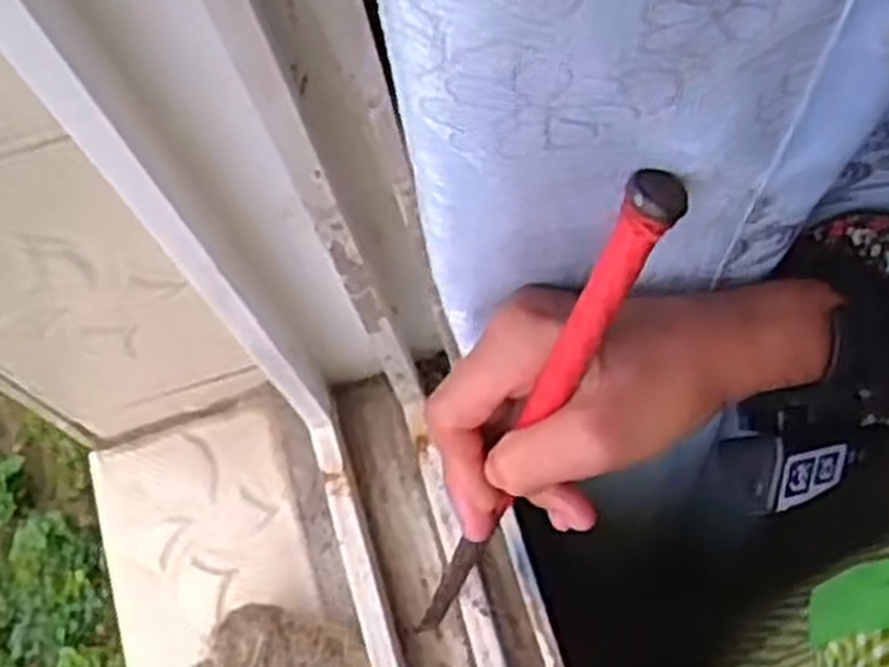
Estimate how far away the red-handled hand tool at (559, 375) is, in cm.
39.0
